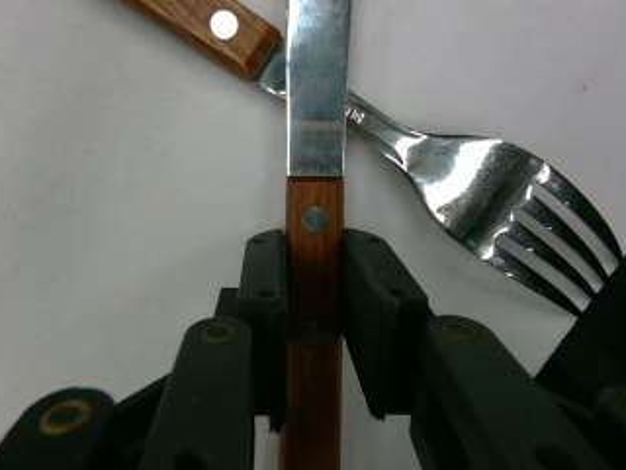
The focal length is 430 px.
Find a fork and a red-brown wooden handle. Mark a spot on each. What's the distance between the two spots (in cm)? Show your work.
Fork: pixel (474, 175), depth ≈ 9.2 cm
Red-brown wooden handle: pixel (241, 51), depth ≈ 9.3 cm
Gap across the image ≈ 5.8 cm
Depth gap = 9.3 − 9.2 = 0.1 cm
Total distance = √(gap across the image² + depth gap²) = √(5.8² + 0.1²) = 5.8 cm
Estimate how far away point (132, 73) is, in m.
0.104
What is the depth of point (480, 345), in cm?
6.5
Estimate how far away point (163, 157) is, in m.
0.106
